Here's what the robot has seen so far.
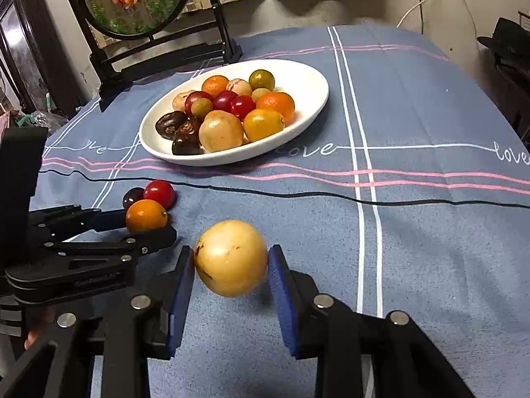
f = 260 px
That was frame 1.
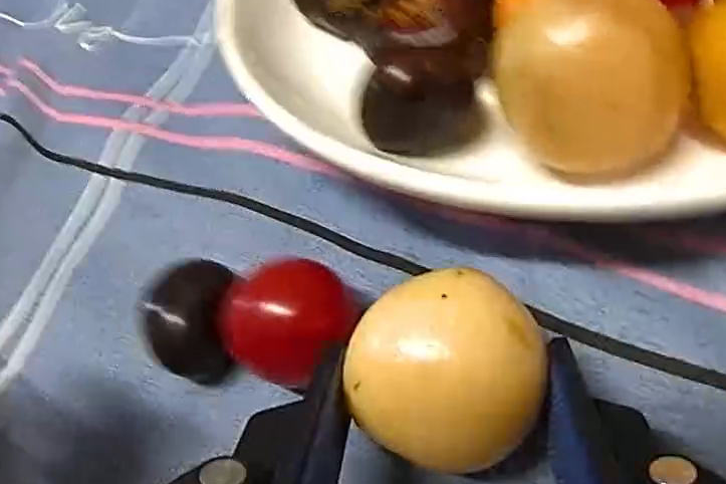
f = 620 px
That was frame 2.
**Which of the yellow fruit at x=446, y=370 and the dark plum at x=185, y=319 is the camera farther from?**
The dark plum

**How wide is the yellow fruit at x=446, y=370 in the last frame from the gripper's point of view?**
0.037 metres

